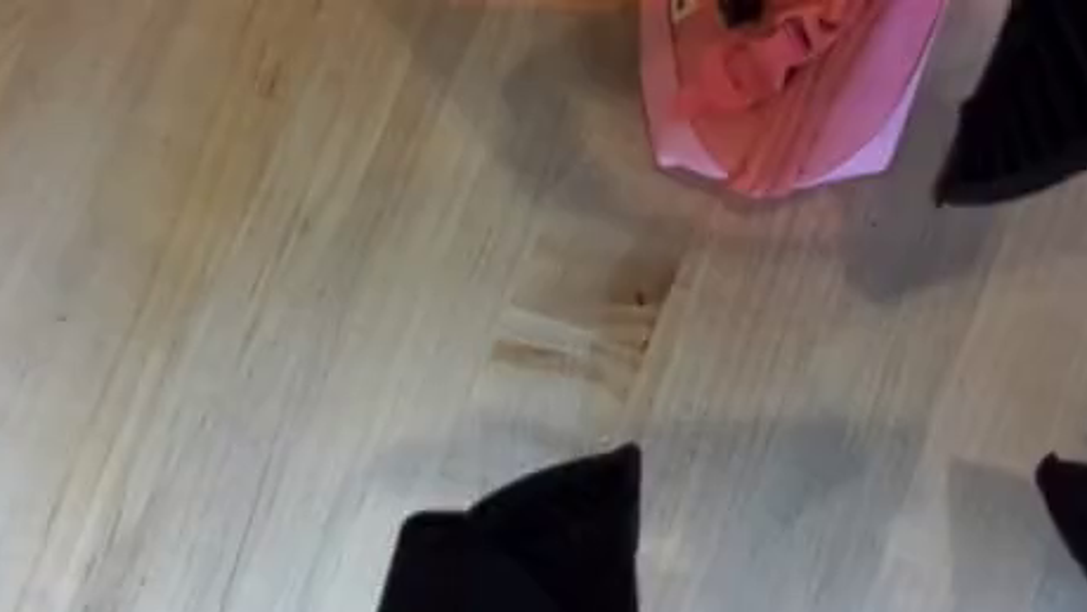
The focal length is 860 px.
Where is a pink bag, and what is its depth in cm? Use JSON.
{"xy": [780, 93], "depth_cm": 25.1}
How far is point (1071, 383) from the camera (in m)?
0.269
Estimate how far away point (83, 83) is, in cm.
28.3
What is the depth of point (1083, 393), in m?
0.268
